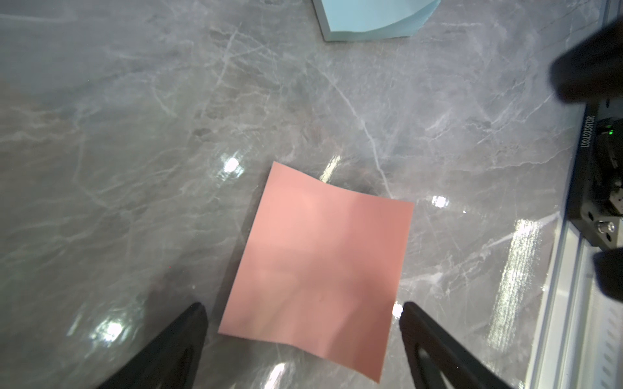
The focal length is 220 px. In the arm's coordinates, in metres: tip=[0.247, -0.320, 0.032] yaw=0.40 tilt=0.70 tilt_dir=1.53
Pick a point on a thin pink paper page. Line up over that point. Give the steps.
Thin pink paper page: at (312, 297)
Going straight down, the gripper lands at: (295, 303)
Gap right in the image ≈ 0.009 m
Gap up in the image ≈ 0.003 m
Image right, in the arm's axes = (cos(yaw), sin(yaw)) = (cos(0.40), sin(0.40)) = (0.921, 0.389)
Image up, in the arm's axes = (-sin(yaw), cos(yaw)) = (-0.389, 0.921)
Move = gap right * image right + gap up * image up = 0.009 * (0.921, 0.389) + 0.003 * (-0.389, 0.921) = (0.007, 0.006) m
Goal = tip + move = (0.247, -0.320) + (0.007, 0.006) = (0.254, -0.314) m
Length of the move = sqrt(0.007^2 + 0.006^2) = 0.009 m
Lined up before moving (within 0.02 m)? 0.009 < 0.02, so yes
